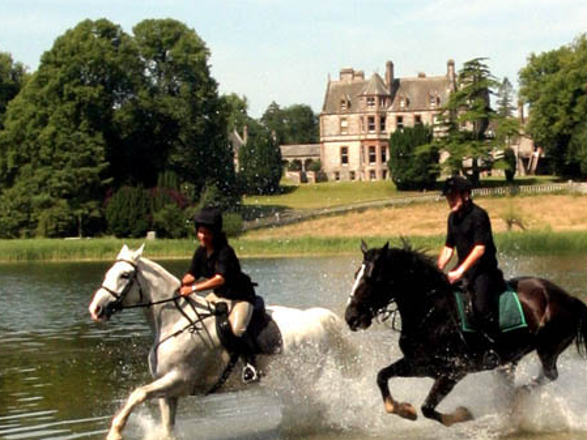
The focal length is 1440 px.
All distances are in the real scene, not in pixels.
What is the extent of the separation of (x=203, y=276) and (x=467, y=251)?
8.44ft

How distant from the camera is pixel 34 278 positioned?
53.7m

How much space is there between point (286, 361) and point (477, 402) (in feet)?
7.00

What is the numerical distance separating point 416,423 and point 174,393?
2.49 meters

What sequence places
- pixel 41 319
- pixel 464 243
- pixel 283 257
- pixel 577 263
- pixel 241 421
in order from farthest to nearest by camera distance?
pixel 283 257, pixel 577 263, pixel 41 319, pixel 241 421, pixel 464 243

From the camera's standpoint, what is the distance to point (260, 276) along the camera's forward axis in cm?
4804

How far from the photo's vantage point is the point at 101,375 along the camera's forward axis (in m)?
21.7

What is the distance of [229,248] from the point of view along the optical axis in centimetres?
1414

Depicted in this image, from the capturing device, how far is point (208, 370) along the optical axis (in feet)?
46.6

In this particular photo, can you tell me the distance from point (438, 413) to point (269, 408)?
3.85 m

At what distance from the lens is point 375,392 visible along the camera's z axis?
585 inches

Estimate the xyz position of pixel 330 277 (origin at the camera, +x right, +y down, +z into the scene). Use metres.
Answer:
(1.15, 1.80, 45.18)

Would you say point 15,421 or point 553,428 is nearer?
point 553,428

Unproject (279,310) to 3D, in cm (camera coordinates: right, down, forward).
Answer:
(-14, 91, 1472)

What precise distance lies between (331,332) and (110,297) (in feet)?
8.36

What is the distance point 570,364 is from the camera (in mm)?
16943

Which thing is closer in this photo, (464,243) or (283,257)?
(464,243)

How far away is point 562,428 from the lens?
13.8 m

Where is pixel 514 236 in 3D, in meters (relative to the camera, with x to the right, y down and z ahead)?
(9.29, 0.72, 60.21)

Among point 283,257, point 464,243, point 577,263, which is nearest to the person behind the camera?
point 464,243

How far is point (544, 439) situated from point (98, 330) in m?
18.0

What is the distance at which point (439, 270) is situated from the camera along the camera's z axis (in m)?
13.4

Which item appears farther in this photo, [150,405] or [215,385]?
[150,405]
